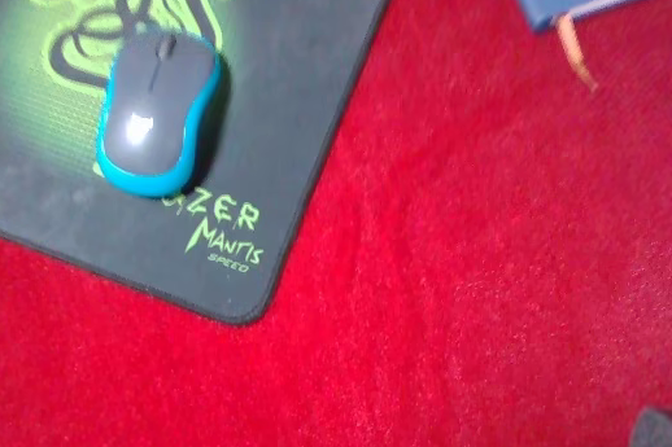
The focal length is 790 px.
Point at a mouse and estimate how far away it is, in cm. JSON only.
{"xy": [162, 83], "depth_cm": 42.5}
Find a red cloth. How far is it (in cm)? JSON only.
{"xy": [417, 426], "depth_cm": 43.0}
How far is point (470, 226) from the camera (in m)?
0.446
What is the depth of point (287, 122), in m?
0.456
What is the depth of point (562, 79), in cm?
45.8
